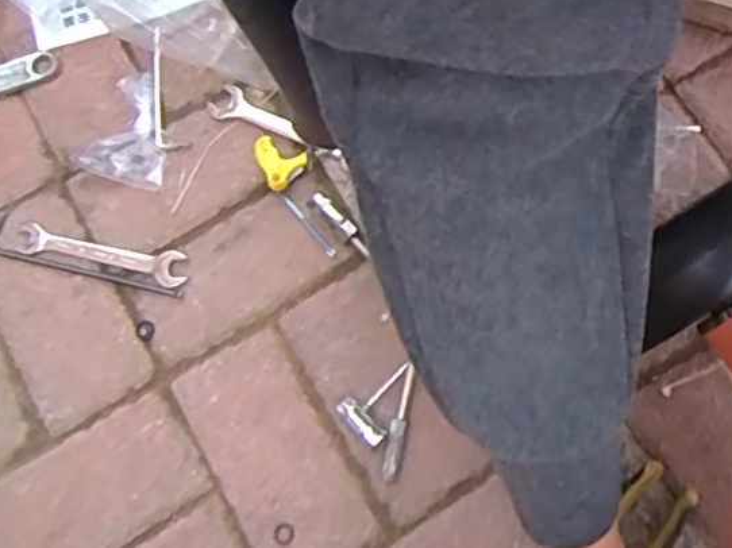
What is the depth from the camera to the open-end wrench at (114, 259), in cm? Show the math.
Edge pixels: (26, 245), (187, 277)
Real size across the view ≈ 13.8 cm
Size in pixels = √((187 - 26)² + (277 - 245)²) = 164 px
Focal length ≈ 770 px
Depth = focal length × real size / size in pixels = 770 × 13.8 / 164 = 64.8 cm
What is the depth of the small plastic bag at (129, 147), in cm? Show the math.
Edge pixels: (136, 73), (135, 187)
Real size across the view ≈ 10.0 cm
Size in pixels = √((136 - 135)² + (187 - 73)²) = 114 px
Depth = focal length × real size / size in pixels = 770 × 10.0 / 114 = 67.5 cm
